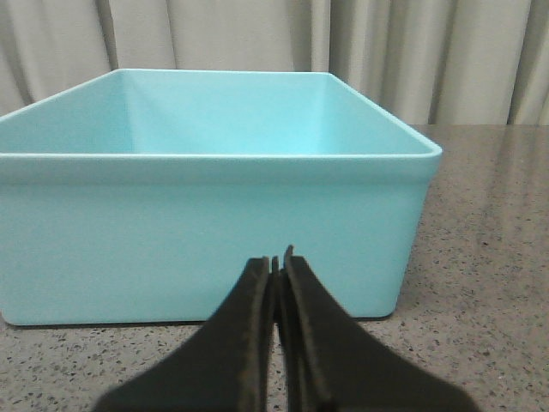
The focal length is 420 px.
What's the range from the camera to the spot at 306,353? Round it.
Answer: Roughly 3 in from the viewpoint.
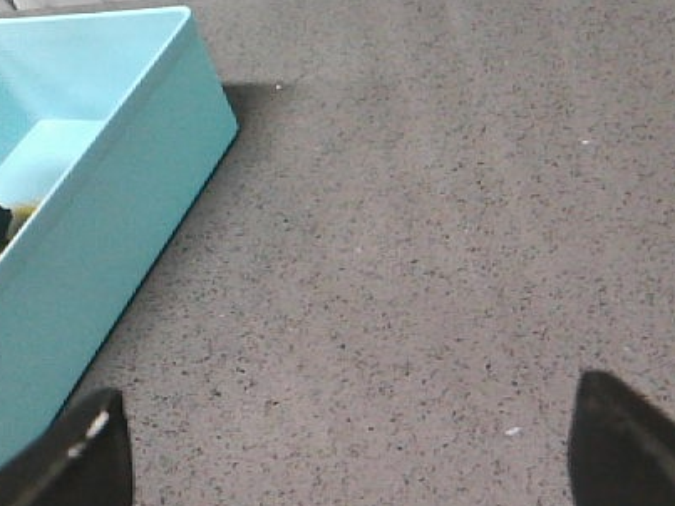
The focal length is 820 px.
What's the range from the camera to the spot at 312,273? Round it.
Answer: Roughly 20 in from the viewpoint.
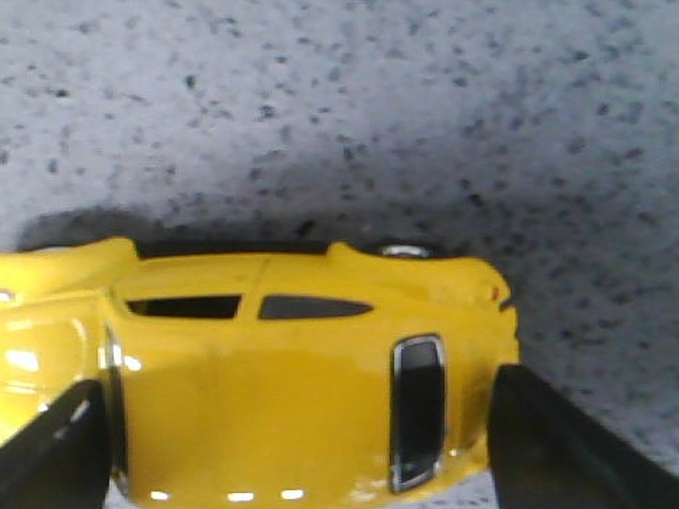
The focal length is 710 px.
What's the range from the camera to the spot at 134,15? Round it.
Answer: Roughly 5 in from the viewpoint.
